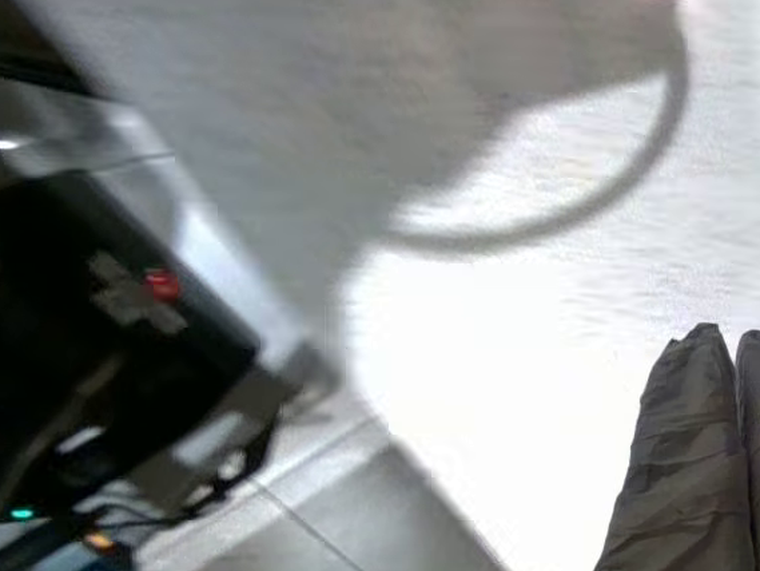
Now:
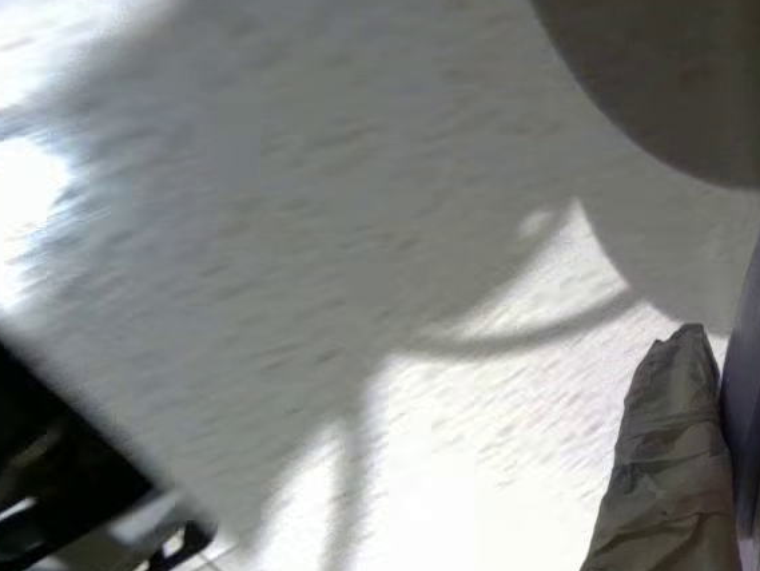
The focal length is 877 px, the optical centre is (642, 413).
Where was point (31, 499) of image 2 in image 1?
[97, 427]
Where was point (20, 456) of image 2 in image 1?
[86, 384]
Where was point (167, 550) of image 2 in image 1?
[225, 474]
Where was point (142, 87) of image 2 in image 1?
out of view
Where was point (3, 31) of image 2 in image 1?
out of view
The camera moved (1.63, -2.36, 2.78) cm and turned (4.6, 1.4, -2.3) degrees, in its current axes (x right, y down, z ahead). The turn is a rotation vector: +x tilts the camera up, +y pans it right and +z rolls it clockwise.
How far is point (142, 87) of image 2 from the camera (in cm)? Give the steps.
Same point in image 1: out of view, so can't triangulate
Depth ≈ 15.5 cm
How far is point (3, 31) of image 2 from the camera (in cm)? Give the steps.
Same point in image 1: out of view, so can't triangulate
Depth ≈ 14.0 cm
